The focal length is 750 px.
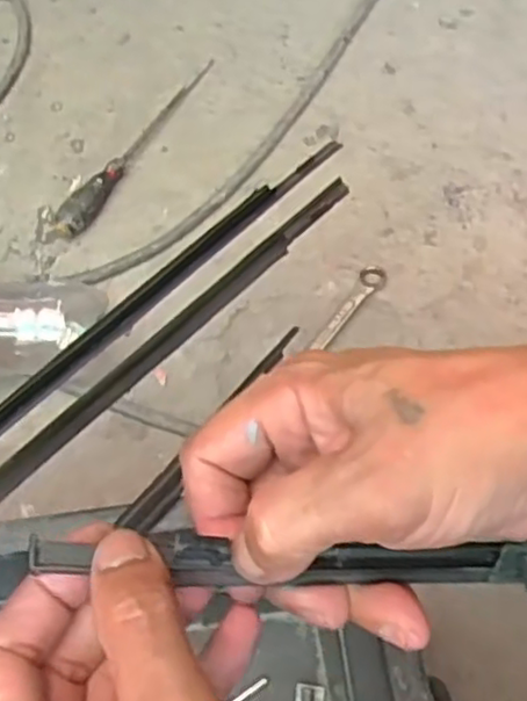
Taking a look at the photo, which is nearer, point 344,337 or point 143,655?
point 143,655

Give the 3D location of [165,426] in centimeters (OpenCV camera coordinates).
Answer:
(-9.0, 7.0, 69.1)

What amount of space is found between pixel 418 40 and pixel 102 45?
0.395 m

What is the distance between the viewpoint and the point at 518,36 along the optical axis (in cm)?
92.2

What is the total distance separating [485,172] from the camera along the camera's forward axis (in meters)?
0.825

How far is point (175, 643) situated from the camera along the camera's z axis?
0.625 ft

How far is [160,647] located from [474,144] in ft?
2.514

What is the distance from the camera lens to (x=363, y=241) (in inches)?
30.81

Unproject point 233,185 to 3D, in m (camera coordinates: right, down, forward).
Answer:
(-0.032, -0.180, 0.805)

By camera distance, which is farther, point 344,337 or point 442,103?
point 442,103

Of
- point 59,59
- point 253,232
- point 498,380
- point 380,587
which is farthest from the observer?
point 59,59

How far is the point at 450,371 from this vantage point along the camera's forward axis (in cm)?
21.6

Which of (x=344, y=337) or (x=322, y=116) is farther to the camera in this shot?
(x=322, y=116)

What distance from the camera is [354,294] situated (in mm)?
746

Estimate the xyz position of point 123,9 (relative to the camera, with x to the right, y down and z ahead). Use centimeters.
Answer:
(-18.0, -43.8, 93.3)

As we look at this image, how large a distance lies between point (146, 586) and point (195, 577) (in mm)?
34

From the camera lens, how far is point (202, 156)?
84.3cm

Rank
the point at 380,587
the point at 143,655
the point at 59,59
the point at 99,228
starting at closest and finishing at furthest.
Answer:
the point at 143,655 → the point at 380,587 → the point at 99,228 → the point at 59,59

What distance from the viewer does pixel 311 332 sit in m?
0.736

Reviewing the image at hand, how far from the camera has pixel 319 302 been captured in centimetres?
75.4

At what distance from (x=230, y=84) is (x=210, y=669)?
30.35 inches

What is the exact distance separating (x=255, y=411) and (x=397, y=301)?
1.750ft
